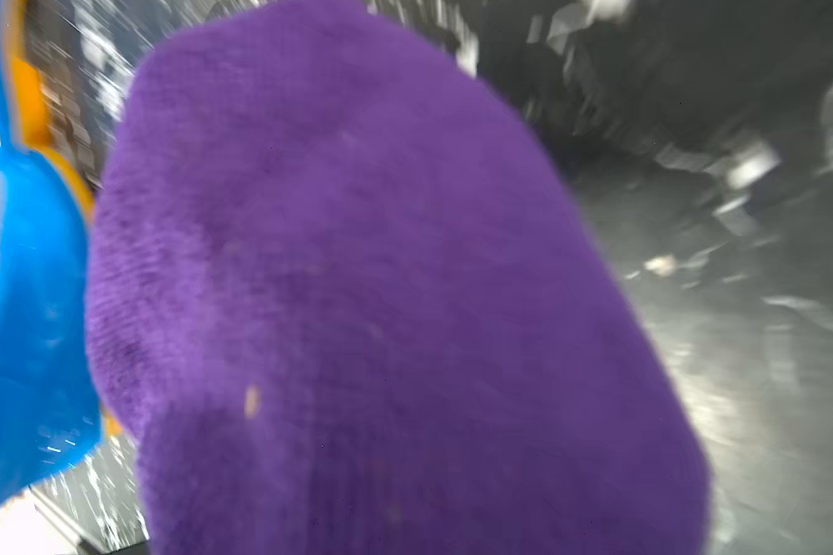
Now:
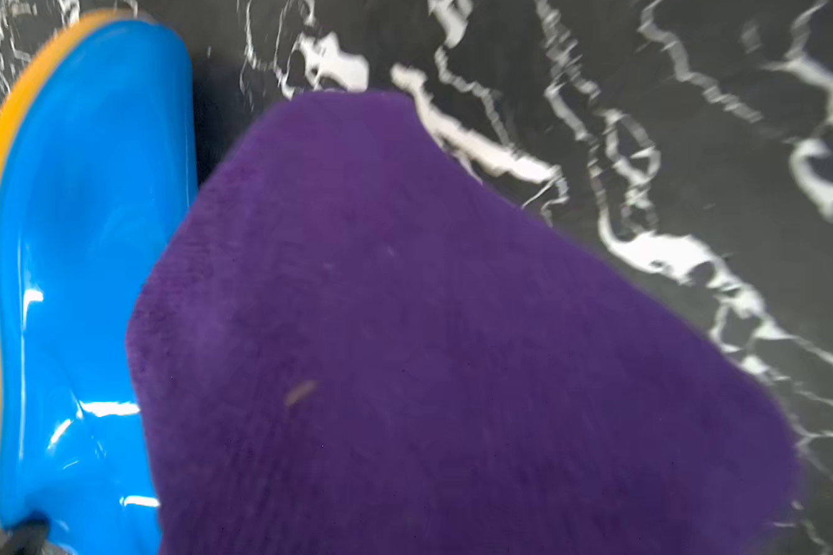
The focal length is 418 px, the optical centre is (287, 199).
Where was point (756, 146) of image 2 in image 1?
out of view
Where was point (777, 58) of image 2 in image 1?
out of view
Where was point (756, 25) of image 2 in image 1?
out of view
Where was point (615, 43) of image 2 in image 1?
out of view
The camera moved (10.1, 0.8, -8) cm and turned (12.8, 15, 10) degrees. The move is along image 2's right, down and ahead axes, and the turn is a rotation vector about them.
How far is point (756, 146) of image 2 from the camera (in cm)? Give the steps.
Match in image 1: out of view, so can't triangulate
Depth by eye ≈ 13.9 cm
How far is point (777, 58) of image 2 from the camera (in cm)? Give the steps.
Match in image 1: out of view, so can't triangulate
Depth by eye ≈ 13.5 cm
